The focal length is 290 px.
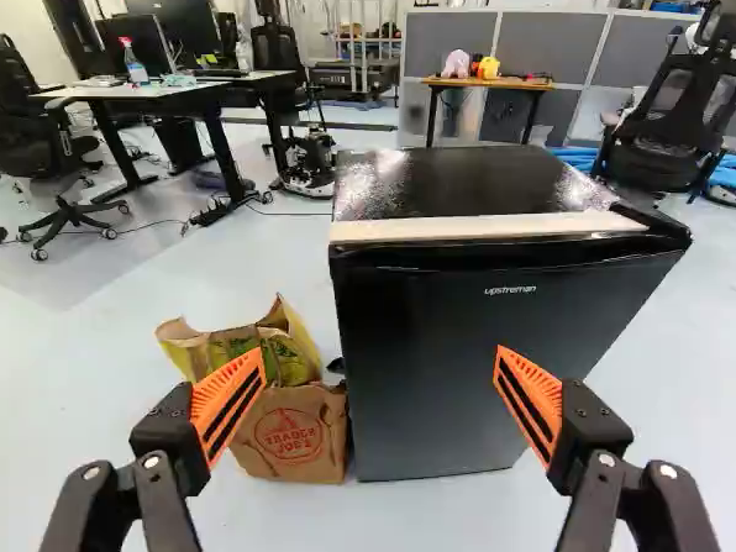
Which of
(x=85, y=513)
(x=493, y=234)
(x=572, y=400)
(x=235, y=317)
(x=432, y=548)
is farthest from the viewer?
(x=235, y=317)

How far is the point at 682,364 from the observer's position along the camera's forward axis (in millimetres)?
1070

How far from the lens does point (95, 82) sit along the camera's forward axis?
70.00 inches

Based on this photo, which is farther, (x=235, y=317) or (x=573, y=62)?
(x=573, y=62)

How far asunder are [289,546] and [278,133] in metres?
2.404

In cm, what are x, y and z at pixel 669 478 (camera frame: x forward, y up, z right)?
(8.9, -6.8, 10.1)

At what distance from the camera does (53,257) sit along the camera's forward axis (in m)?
1.800

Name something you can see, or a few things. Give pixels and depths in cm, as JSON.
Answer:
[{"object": "fridge", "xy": [463, 187], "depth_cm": 47.6}, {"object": "floor", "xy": [68, 366], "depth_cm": 117.2}]

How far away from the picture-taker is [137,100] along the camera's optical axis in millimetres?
1356

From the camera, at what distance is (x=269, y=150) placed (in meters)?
3.293

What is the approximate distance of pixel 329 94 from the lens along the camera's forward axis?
489.6 cm

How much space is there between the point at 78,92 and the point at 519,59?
2.971 meters

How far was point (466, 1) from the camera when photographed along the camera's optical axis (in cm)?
251.9

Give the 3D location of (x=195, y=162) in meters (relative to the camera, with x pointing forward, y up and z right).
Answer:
(3.029, 1.127, -1.710)

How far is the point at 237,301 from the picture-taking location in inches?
56.53

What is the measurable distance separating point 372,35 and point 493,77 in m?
4.697

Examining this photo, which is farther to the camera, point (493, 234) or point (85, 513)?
point (493, 234)

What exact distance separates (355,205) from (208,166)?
3.170 m
